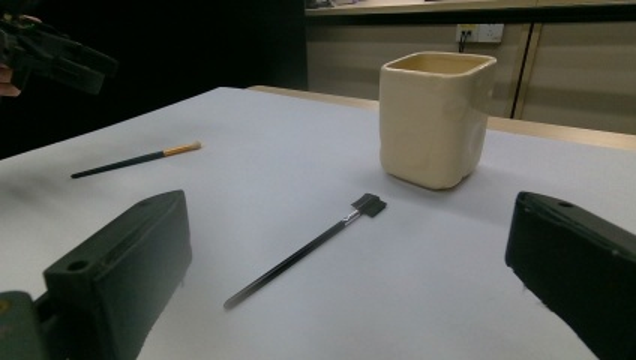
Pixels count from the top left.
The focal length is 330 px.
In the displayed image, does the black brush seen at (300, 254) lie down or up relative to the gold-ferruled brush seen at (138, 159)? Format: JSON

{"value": "down"}

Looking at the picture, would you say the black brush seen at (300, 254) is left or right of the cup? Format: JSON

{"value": "left"}

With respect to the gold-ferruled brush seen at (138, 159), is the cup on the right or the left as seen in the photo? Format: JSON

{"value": "right"}

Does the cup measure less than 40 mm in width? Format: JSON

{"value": false}

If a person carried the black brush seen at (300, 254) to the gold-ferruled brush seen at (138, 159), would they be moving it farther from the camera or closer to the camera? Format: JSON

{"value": "farther"}

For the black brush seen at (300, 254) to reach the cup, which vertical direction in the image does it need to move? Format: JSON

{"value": "up"}

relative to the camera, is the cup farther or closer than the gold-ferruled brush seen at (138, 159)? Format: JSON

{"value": "closer"}

